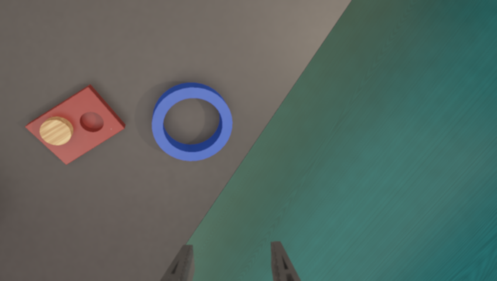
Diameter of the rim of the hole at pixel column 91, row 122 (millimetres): 27
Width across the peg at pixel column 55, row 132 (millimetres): 32
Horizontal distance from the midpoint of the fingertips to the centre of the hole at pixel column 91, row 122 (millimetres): 123
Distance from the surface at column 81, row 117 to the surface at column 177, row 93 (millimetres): 123
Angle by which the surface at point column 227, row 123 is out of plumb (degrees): 90
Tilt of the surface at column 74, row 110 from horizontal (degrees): 0
